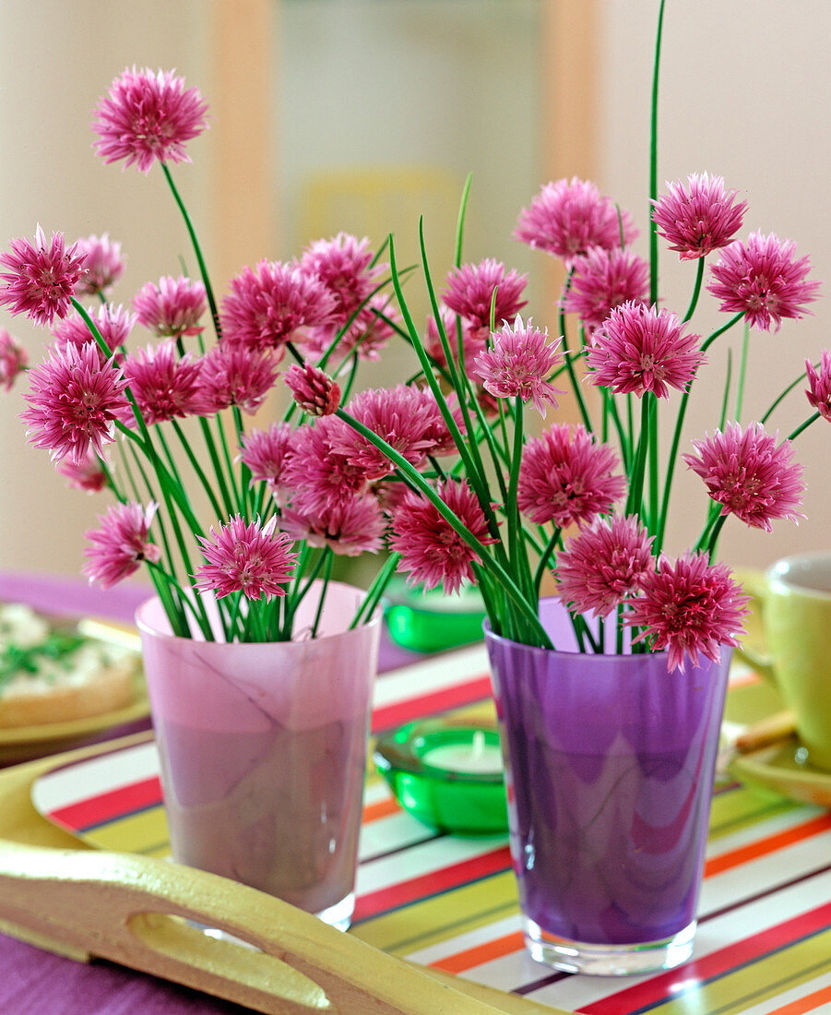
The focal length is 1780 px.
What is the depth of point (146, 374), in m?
0.569
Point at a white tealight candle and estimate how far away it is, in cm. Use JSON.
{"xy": [467, 757], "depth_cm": 73.8}
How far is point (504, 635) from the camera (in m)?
0.596
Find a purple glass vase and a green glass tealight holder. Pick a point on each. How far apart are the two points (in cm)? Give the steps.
Purple glass vase: at (607, 798), depth ≈ 57.9 cm
Green glass tealight holder: at (446, 774), depth ≈ 70.2 cm
Offset across the image ≈ 5.1 cm
Depth offset = 70.2 - 57.9 = 12.3 cm
Total distance = √(offset across the image² + depth offset²) = √(5.1² + 12.3²) = 13.3 cm
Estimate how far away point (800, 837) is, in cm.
70.2
